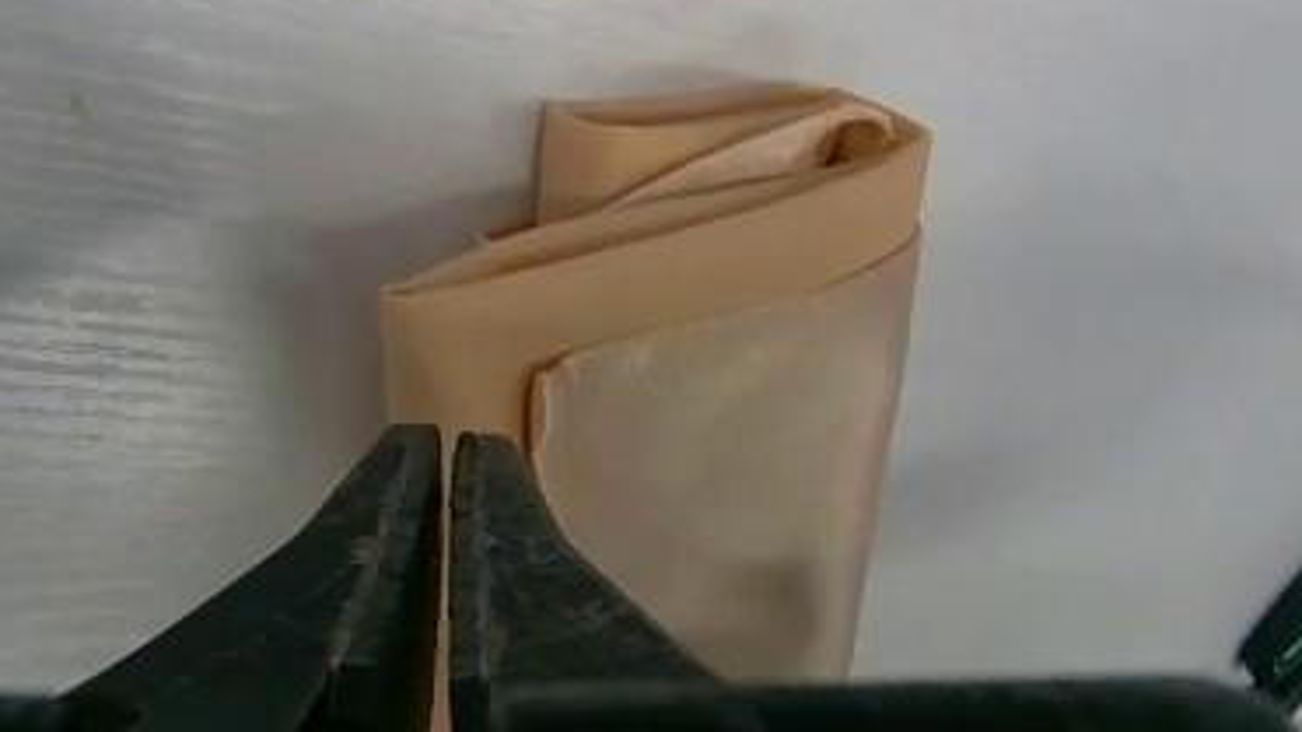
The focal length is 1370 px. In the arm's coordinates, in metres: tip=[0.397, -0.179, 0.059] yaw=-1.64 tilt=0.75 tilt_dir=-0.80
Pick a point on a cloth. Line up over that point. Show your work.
Cloth: at (687, 334)
Where the gripper would land: (279, 325)
Gap right in the picture ≈ 0.050 m
Gap up in the picture ≈ -0.004 m
Picture right, in the arm's axes = (cos(yaw), sin(yaw)) = (cos(-1.64), sin(-1.64)) = (-0.069, -0.998)
Picture up, in the arm's axes = (-sin(yaw), cos(yaw)) = (0.998, -0.069)
Move = gap right · picture right + gap up · picture up = 0.050 · (-0.069, -0.998) + (-0.004) · (0.998, -0.069) = (-0.007, -0.050) m
New position = tip + move = (0.397, -0.179) + (-0.007, -0.050) = (0.390, -0.229) m
Length of the move = √((-0.007)² + (-0.050)²) = 0.050 m
Lined up before moving (within 0.02 m)? 0.050 ≥ 0.02, so no
